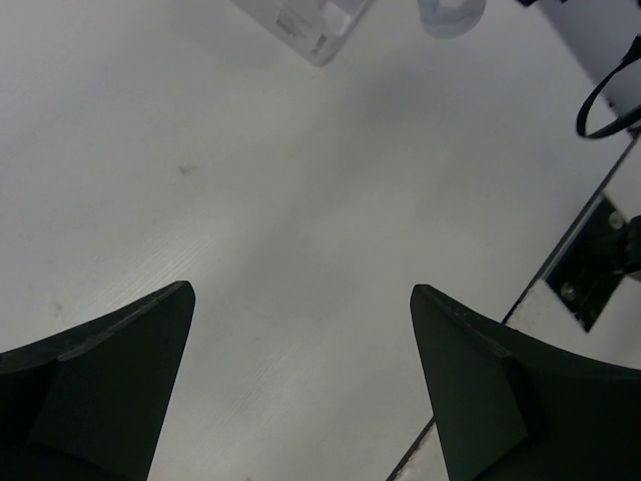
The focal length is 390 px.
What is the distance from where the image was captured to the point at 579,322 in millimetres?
606

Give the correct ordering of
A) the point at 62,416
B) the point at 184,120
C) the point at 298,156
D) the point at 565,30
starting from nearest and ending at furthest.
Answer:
the point at 62,416 < the point at 184,120 < the point at 298,156 < the point at 565,30

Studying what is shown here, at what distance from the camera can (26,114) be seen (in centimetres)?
39.9

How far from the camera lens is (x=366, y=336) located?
1.627 feet

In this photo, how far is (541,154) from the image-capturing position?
62.6 centimetres

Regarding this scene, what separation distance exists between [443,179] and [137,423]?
1.734 ft

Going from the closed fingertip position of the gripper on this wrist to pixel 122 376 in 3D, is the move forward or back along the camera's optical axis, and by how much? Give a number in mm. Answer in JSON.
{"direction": "back", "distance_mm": 52}

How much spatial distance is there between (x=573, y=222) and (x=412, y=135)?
318 millimetres

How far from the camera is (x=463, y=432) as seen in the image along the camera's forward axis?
100 mm

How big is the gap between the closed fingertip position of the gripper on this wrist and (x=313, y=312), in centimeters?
33.4

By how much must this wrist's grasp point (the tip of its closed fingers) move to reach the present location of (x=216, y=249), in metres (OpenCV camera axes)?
(-0.108, -0.014, 0.299)

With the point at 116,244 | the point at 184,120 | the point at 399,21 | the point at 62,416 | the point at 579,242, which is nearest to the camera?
the point at 62,416

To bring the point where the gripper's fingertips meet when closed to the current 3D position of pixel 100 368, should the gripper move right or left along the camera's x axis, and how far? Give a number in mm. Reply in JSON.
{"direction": "left", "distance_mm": 43}

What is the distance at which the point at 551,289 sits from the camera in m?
0.593

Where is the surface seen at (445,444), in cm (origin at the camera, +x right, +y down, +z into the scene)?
(3.8, 5.8, 11.4)

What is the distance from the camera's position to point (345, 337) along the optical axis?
487 mm

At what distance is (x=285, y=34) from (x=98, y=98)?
23.0 cm

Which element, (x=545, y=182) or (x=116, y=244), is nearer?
(x=116, y=244)

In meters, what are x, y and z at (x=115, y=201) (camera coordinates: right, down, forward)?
(-0.216, -0.048, 0.419)

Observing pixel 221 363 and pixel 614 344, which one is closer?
pixel 221 363

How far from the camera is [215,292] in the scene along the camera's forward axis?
0.443 meters

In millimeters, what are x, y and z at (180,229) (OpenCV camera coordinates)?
(-152, -19, 438)

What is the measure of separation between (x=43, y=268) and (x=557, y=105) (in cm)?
77.1

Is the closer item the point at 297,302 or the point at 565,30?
the point at 297,302

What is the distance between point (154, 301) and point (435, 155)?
0.513 meters

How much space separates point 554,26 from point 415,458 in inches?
28.96

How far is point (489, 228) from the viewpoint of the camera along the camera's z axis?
1.892ft
